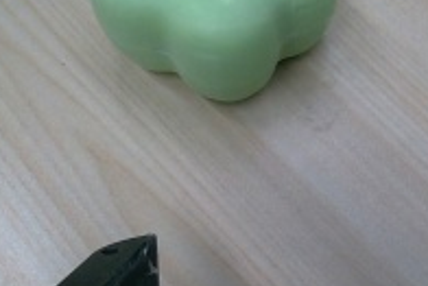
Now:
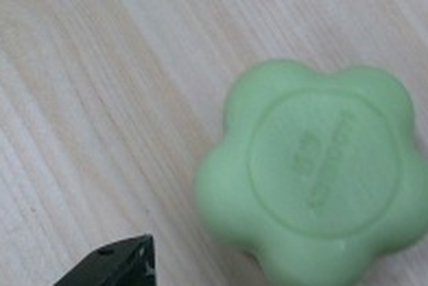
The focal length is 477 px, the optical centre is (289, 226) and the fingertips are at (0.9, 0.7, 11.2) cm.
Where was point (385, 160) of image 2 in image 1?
out of view
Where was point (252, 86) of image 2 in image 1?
out of view
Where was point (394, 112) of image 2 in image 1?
out of view
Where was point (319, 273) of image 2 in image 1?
[221, 25]
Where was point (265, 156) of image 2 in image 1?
out of view
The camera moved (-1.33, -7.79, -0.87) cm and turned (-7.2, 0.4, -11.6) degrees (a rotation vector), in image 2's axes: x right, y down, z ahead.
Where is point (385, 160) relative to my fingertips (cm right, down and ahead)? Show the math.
Match in image 1: out of view, so can't triangulate
Estimated depth ≈ 11.9 cm
Right of the camera = (x - centre x) × depth / focal length = (385 - 289) × 11.9 / 477 = 2.4 cm
Down from the camera = (y - centre y) × depth / focal length = (160 - 226) × 11.9 / 477 = -1.6 cm
From the fingertips = (right, down, depth) - fingertips = (2.4, -1.6, 11.9) - (0.9, 0.7, 11.2) = (1.5, -2.3, 0.7) cm
If I closed now, would that point be between the fingertips? no
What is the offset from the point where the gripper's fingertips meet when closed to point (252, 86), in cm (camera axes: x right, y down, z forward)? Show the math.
Match in image 1: out of view, so can't triangulate
Estimated depth ≈ 12.5 cm
Right of the camera = (x - centre x) × depth / focal length = (252 - 289) × 12.5 / 477 = -1.0 cm
Down from the camera = (y - centre y) × depth / focal length = (86 - 226) × 12.5 / 477 = -3.7 cm
From the fingertips = (right, down, depth) - fingertips = (-1.0, -3.7, 12.5) - (0.9, 0.7, 11.2) = (-1.9, -4.4, 1.3) cm
If I closed now, would that point be between the fingertips? no
